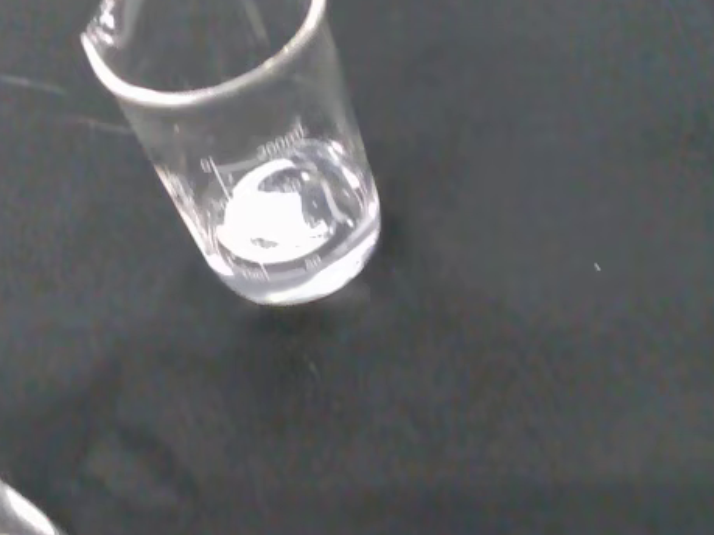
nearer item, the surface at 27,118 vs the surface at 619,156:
the surface at 619,156
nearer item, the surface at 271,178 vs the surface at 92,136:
the surface at 271,178
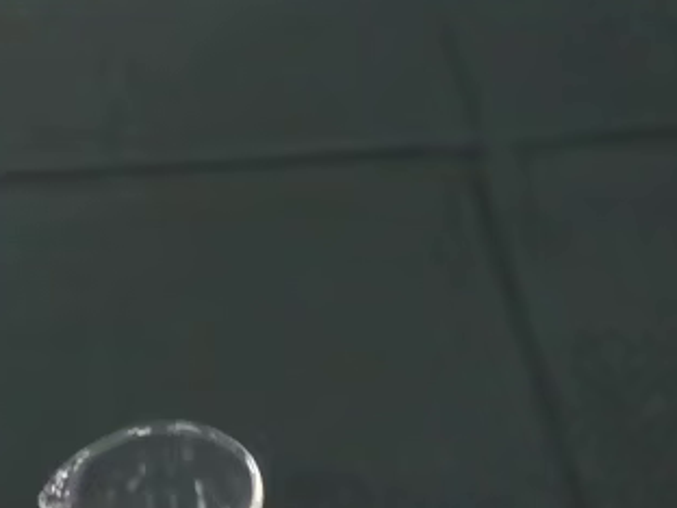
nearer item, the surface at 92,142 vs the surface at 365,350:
the surface at 365,350
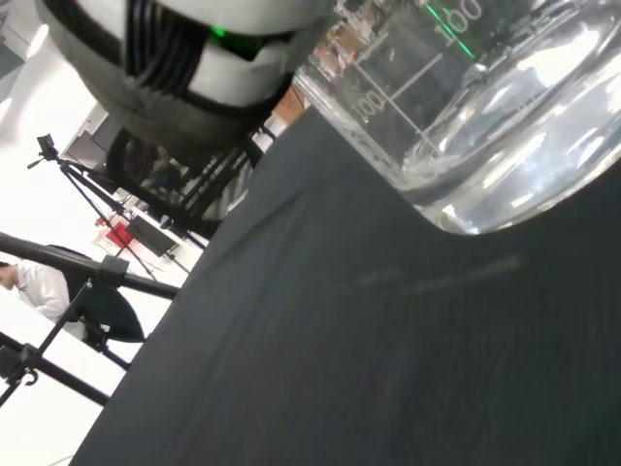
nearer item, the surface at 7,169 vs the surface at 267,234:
the surface at 267,234
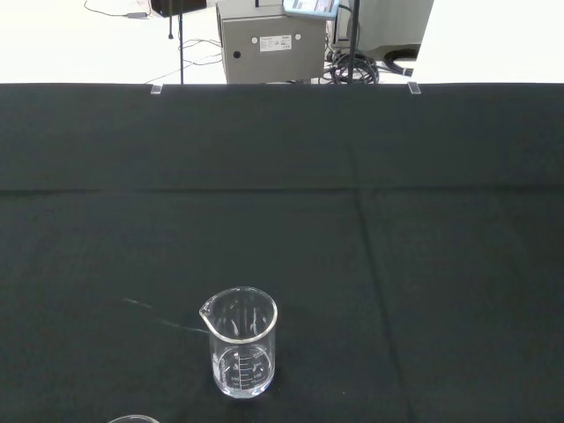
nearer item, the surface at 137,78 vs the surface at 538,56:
the surface at 538,56
